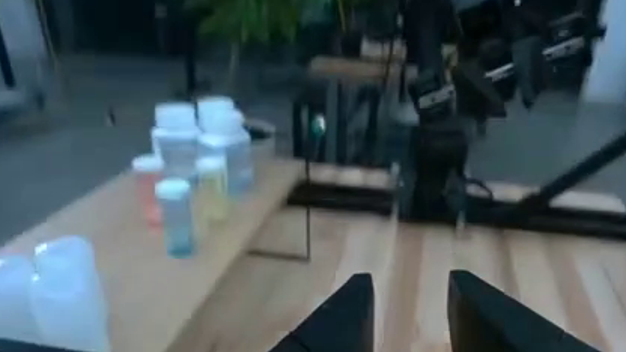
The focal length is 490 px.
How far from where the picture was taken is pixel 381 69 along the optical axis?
7.051 feet

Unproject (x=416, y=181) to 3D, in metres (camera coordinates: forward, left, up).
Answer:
(0.796, -0.172, -0.009)

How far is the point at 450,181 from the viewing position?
78.6 cm

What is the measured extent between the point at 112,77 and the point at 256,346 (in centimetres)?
481.3

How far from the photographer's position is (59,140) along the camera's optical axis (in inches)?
142.39

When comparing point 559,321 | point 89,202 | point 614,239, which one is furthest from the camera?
point 614,239

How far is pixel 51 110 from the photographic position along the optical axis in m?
4.192

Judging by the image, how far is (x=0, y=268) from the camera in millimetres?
301

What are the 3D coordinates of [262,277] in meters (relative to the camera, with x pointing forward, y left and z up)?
(0.648, 0.065, -0.135)

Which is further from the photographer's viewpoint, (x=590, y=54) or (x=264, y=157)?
(x=264, y=157)

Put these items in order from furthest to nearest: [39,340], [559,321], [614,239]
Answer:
[614,239]
[559,321]
[39,340]

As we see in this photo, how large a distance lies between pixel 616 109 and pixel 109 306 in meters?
5.108

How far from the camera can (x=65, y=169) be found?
312.6 cm

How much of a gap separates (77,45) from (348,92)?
10.755 ft

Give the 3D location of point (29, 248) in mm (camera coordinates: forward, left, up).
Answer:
(429, 236, -62)

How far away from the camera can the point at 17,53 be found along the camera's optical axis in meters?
4.437

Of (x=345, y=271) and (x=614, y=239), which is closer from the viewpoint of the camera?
(x=345, y=271)

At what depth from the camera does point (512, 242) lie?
2.382ft

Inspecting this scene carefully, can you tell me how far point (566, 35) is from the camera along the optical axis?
0.463 m

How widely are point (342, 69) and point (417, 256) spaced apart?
5.223ft

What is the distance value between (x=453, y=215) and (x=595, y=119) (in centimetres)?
407.2

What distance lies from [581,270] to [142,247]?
0.578 metres

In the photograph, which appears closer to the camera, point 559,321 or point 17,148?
point 559,321
